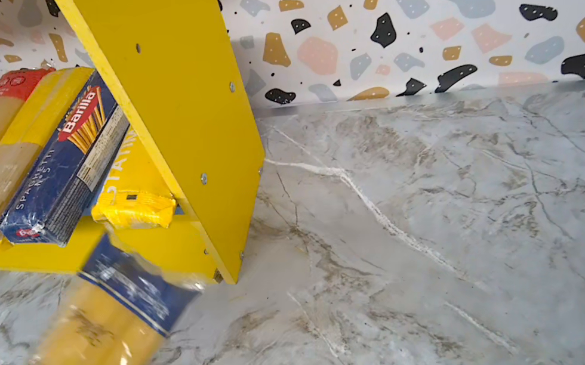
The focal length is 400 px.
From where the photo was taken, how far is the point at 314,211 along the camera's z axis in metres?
0.508

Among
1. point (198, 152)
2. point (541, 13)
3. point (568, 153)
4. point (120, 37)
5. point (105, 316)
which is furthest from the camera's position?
point (541, 13)

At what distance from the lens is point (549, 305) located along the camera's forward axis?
15.48 inches

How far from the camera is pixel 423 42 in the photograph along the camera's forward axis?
0.580m

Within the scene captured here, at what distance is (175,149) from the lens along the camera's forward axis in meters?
0.333

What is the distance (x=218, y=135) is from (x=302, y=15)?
238mm

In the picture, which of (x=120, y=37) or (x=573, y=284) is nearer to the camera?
(x=120, y=37)

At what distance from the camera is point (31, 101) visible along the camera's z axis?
1.564 feet

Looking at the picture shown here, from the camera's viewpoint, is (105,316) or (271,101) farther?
(271,101)

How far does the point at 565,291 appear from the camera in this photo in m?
0.400

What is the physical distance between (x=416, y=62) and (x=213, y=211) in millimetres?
364

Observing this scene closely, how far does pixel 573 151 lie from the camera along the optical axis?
496 millimetres

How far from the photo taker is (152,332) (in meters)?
0.231

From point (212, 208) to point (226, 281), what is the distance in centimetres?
10.4

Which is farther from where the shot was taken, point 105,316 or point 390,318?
point 390,318

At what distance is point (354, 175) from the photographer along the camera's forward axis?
53.3 centimetres

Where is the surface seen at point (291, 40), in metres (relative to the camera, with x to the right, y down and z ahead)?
(-0.008, -0.186, 0.599)

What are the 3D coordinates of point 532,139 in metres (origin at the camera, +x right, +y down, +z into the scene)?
(0.273, -0.043, 0.517)

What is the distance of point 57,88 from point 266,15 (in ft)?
0.957

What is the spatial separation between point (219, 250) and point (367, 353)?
0.176m

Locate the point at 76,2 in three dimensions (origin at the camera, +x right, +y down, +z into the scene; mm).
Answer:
(-126, -97, 227)

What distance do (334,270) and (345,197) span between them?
0.320 feet

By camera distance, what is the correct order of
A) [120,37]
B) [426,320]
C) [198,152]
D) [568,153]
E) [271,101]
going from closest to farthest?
1. [120,37]
2. [198,152]
3. [426,320]
4. [568,153]
5. [271,101]
